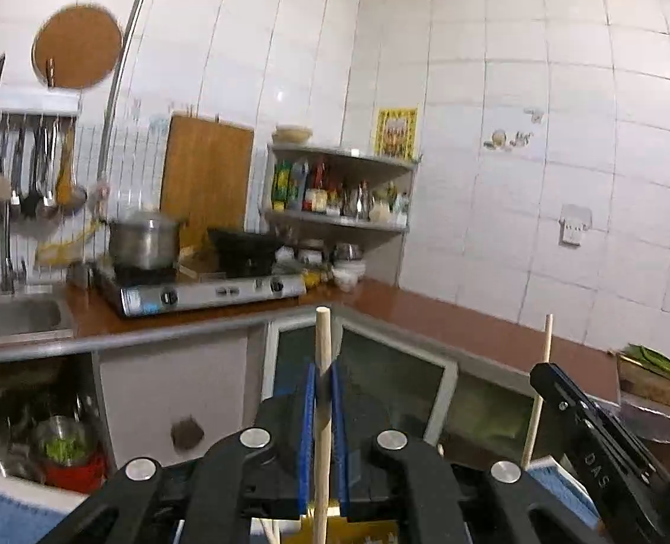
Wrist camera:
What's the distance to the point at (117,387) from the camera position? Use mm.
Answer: About 872 millimetres.
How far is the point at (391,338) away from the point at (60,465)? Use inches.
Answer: About 47.5 inches, straight-line.
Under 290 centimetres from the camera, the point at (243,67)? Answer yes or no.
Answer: yes
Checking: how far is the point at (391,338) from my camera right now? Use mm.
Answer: 1270 millimetres from the camera.
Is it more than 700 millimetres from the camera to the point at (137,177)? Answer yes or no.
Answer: yes
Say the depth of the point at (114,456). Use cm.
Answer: It's roughly 86.2 centimetres from the lens.
